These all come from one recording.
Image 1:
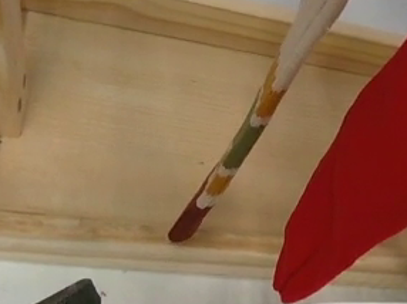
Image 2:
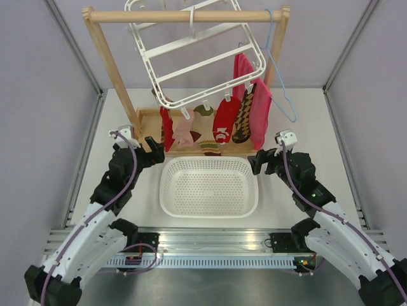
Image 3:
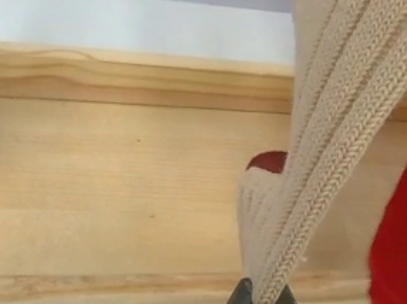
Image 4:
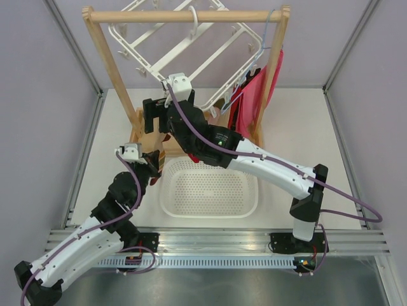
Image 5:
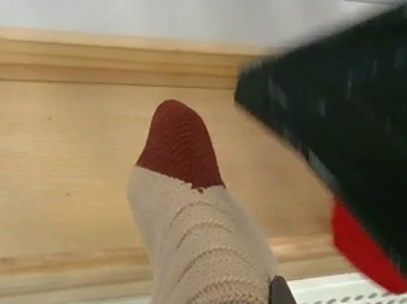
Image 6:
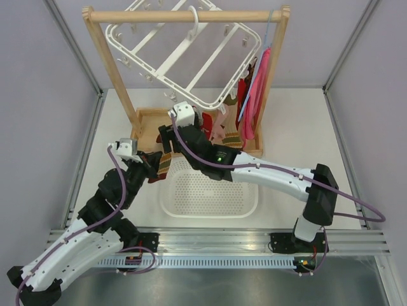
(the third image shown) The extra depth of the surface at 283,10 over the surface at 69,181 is 247 millimetres.
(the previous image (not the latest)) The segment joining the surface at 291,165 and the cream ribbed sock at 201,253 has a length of 399 millimetres.
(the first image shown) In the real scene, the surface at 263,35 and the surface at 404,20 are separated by 205 millimetres, point to point.
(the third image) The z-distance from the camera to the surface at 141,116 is 510 millimetres.
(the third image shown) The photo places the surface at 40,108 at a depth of 499 millimetres.
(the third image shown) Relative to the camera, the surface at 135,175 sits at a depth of 463 millimetres.
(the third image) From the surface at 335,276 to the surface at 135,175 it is 185 millimetres.
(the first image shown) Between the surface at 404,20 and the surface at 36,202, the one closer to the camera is the surface at 36,202.
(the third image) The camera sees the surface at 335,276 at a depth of 365 millimetres.
